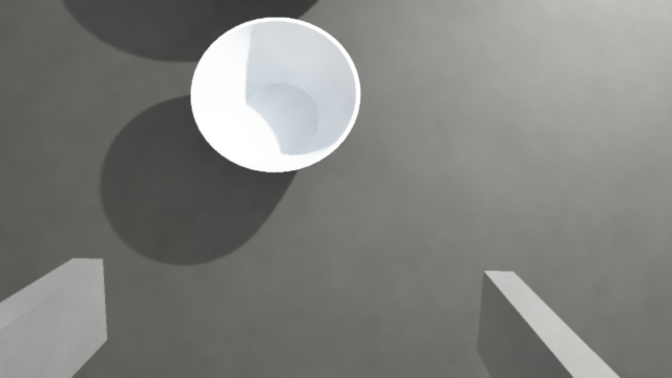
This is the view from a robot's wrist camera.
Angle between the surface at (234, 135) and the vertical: 33 degrees
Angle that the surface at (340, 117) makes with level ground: 61 degrees
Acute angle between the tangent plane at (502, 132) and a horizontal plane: 0 degrees
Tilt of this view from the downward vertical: 15 degrees
